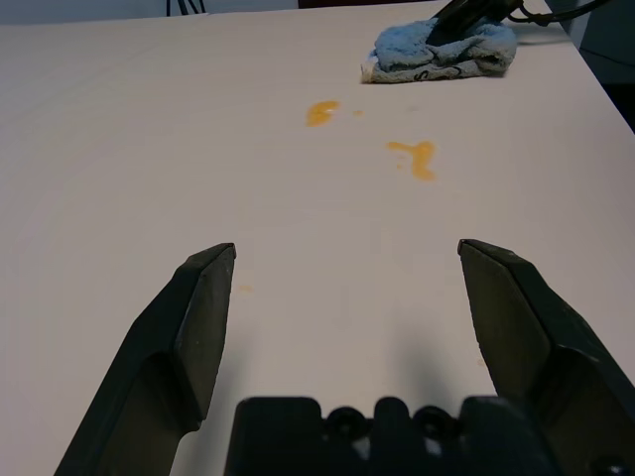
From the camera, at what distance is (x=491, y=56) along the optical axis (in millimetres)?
382

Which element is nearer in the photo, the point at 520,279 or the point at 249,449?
the point at 249,449

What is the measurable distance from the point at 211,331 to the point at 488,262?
0.08 metres

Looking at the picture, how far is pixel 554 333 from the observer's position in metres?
0.08

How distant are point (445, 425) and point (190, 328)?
55 millimetres

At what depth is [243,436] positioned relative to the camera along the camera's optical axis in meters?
0.06

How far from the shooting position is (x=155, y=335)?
7.9 cm

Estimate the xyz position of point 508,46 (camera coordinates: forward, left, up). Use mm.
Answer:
(371, -182, 185)

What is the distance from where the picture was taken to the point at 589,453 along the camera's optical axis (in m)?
0.07

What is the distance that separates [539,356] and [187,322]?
0.07 meters

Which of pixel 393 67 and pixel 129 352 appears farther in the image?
pixel 393 67

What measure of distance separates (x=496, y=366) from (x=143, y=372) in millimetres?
84

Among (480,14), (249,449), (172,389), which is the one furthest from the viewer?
(480,14)

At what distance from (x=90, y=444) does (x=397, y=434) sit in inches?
1.87

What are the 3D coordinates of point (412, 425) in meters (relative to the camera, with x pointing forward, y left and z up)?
(0.061, -0.015, -0.029)

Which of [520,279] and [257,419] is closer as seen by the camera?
[257,419]

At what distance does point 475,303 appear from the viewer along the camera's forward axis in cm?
11.6

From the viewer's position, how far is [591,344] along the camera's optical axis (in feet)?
0.25

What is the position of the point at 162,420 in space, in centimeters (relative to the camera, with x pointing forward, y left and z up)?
(8.0, 3.2, -3.7)

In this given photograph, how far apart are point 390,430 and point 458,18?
0.44m

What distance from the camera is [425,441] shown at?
0.190ft

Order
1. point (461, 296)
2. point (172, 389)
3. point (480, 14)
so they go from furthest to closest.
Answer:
point (480, 14)
point (461, 296)
point (172, 389)

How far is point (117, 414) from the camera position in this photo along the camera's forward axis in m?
0.06
